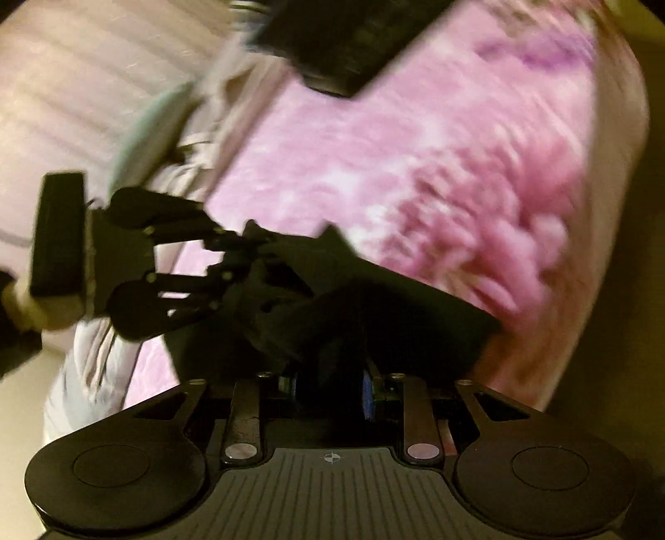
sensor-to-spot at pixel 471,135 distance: 9.3 inches.
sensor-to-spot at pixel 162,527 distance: 1.4 inches.
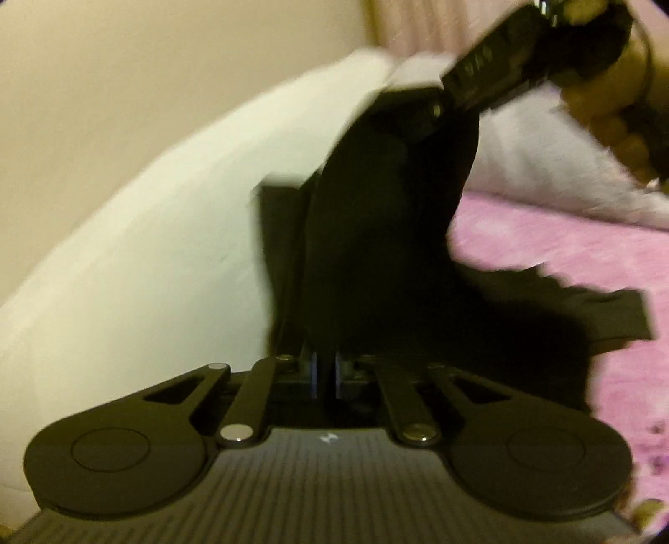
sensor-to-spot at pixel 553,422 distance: 2.2 inches.
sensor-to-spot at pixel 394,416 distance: 2.7 inches.
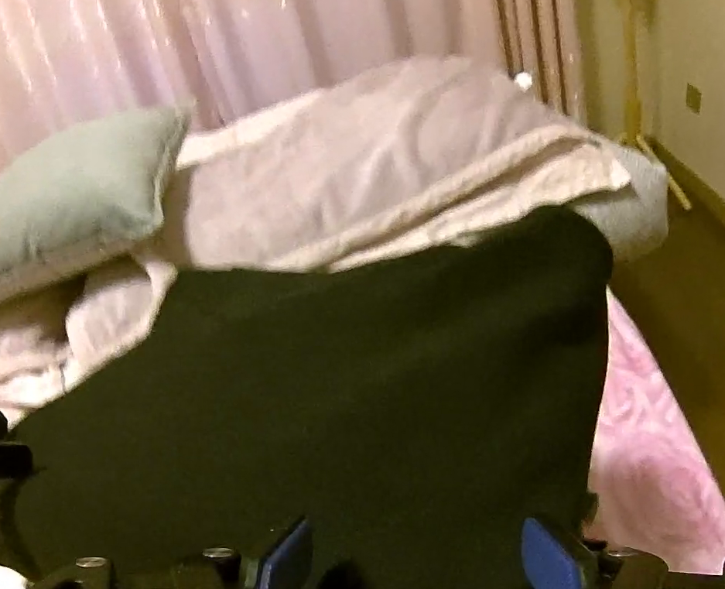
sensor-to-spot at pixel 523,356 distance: 8.7 inches.
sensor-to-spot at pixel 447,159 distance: 26.8 inches.
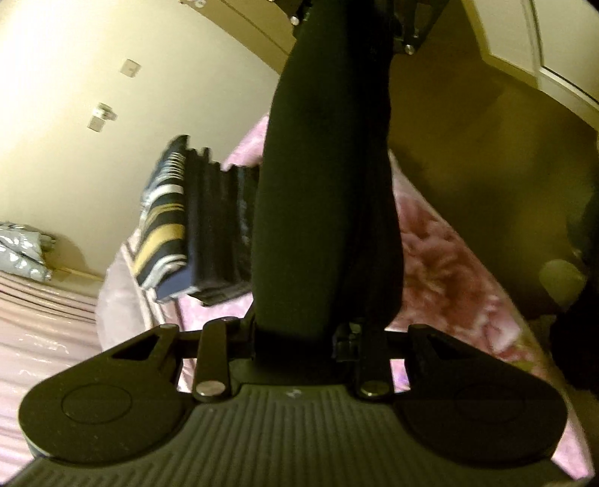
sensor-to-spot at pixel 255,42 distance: 44.1 inches.
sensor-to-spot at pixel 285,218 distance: 3.9 inches.
